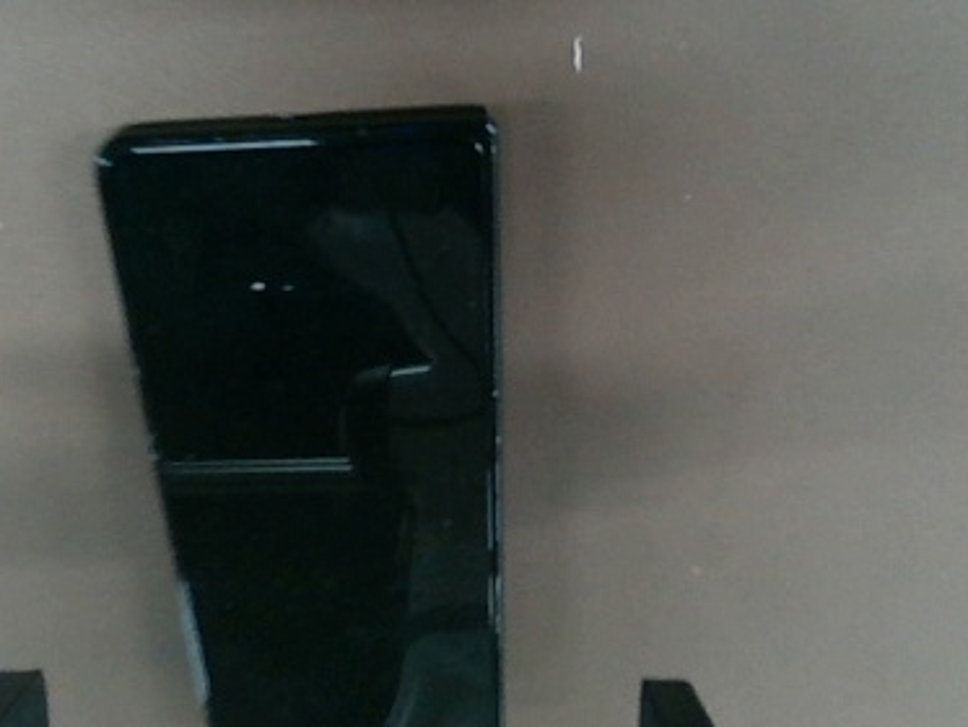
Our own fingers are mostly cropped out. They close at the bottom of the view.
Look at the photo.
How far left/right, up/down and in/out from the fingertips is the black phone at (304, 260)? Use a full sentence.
Along the gripper's own axes, the black phone at (304, 260) is offset from the fingertips by 1.0 cm left, 7.1 cm up and 2.8 cm forward.
